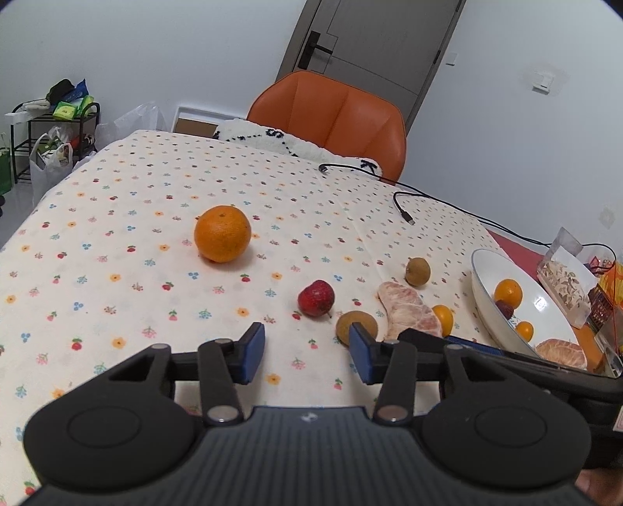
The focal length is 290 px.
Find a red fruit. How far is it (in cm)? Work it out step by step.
Position in the image: (316, 299)
Edge pixels: (301, 311), (332, 288)
Size in the image = √((332 − 301)² + (311 − 288)²) = 39 px
True size ≈ 2.6 cm
Depth = focal length × true size ÷ size in the image = 290 × 2.6 ÷ 39 = 19.3 cm
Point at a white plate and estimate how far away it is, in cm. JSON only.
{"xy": [491, 267], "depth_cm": 33.0}
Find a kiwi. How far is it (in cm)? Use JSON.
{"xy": [418, 269], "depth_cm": 26.4}
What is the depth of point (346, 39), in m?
1.25
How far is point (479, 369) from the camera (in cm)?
8.2
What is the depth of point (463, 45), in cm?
115.9
